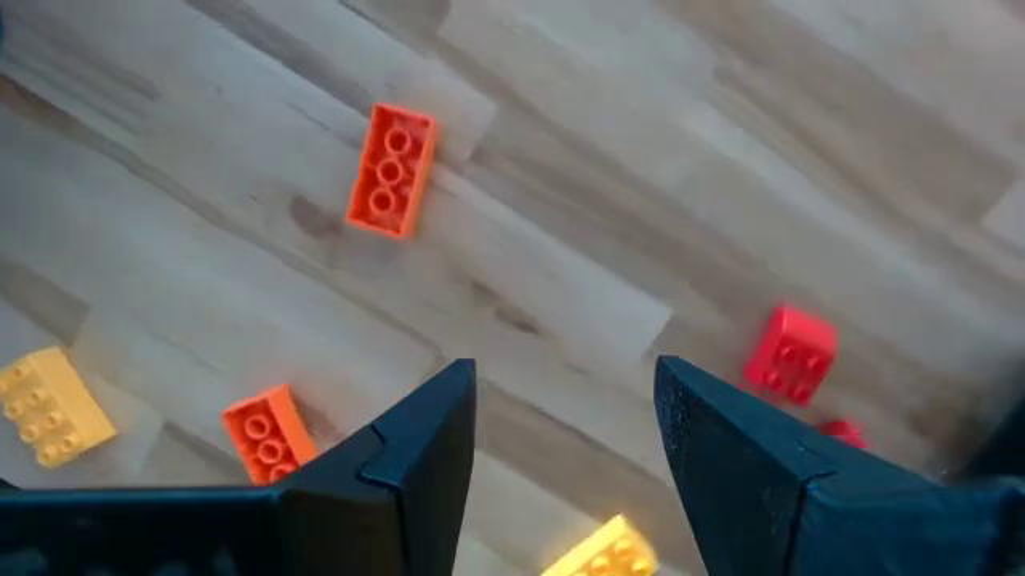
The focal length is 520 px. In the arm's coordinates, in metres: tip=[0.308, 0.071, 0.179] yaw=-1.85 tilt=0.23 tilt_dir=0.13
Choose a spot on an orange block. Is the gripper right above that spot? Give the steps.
Orange block: pixel (265, 426)
Spot straight below the gripper: (572, 272)
Error right in the image ≈ -0.172 m
Error up in the image ≈ -0.087 m
Image right, in the arm's axes = (cos(yaw), sin(yaw)) = (cos(-1.85), sin(-1.85)) = (-0.276, -0.961)
Image up, in the arm's axes = (-sin(yaw), cos(yaw)) = (0.961, -0.276)
Move = error right × image right + error up × image up = -0.172 × (-0.276, -0.961) + (-0.087) × (0.961, -0.276) = (-0.036, 0.189) m
Target = tip + move = (0.308, 0.071) + (-0.036, 0.189) = (0.272, 0.260) m
Distance to move = √((-0.036)² + 0.189²) = 0.192 m
Lined up (within 0.02 m)? 0.192 ≥ 0.02, so no
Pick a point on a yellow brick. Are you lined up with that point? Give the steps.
Yellow brick: pixel (614, 552)
Spot straight below the gripper: (572, 272)
Error right in the image ≈ 0.028 m
Error up in the image ≈ -0.170 m
Image right, in the arm's axes = (cos(yaw), sin(yaw)) = (cos(-1.85), sin(-1.85)) = (-0.276, -0.961)
Image up, in the arm's axes = (-sin(yaw), cos(yaw)) = (0.961, -0.276)
Move = error right × image right + error up × image up = 0.028 × (-0.276, -0.961) + (-0.170) × (0.961, -0.276) = (-0.171, 0.020) m
Target = tip + move = (0.308, 0.071) + (-0.171, 0.020) = (0.137, 0.091) m
Distance to move = √((-0.171)² + 0.020²) = 0.172 m
Lined up (within 0.02 m)? 0.172 ≥ 0.02, so no
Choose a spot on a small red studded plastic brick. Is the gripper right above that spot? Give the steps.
Small red studded plastic brick: pixel (795, 352)
Spot straight below the gripper: (572, 272)
Error right in the image ≈ 0.120 m
Error up in the image ≈ -0.040 m
Image right, in the arm's axes = (cos(yaw), sin(yaw)) = (cos(-1.85), sin(-1.85)) = (-0.276, -0.961)
Image up, in the arm's axes = (-sin(yaw), cos(yaw)) = (0.961, -0.276)
Move = error right × image right + error up × image up = 0.120 × (-0.276, -0.961) + (-0.040) × (0.961, -0.276) = (-0.072, -0.104) m
Target = tip + move = (0.308, 0.071) + (-0.072, -0.104) = (0.236, -0.033) m
Distance to move = √((-0.072)² + (-0.104)²) = 0.126 m
Lined up (within 0.02 m)? 0.126 ≥ 0.02, so no
